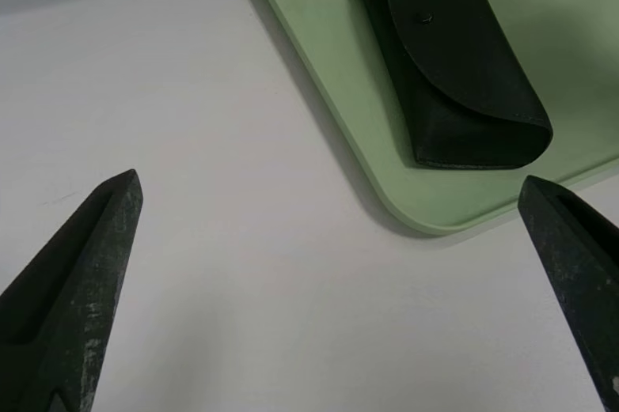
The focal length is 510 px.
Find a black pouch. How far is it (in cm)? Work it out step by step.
Pixel: (477, 123)
Edge pixels: (393, 80), (501, 28)
Size in the image = √((501 - 393)² + (80 - 28)²) = 120 px
True size ≈ 6.8 cm
Distance = focal length · true size / size in the image = 510 · 6.8 / 120 = 28.9 cm
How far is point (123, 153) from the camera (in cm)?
26.5
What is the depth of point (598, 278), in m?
0.091
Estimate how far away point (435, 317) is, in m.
0.251
